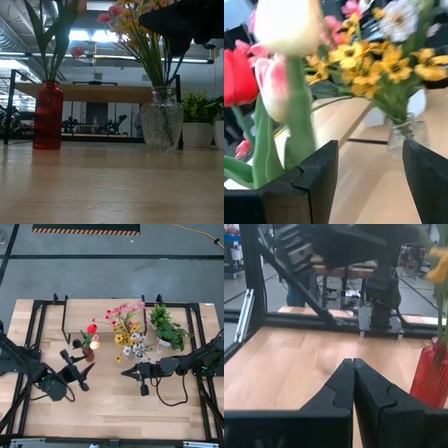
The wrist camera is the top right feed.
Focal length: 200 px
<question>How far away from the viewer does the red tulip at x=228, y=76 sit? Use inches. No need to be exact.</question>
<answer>6 inches.</answer>
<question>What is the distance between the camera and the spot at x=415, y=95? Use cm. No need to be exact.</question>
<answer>50 centimeters.</answer>
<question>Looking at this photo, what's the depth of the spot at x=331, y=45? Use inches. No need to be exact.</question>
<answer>10 inches.</answer>
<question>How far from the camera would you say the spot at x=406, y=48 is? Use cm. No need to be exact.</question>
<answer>22 centimeters.</answer>
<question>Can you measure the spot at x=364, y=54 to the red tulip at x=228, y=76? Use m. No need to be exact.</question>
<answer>0.14 meters.</answer>
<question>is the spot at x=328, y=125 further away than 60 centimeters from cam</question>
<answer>No.</answer>
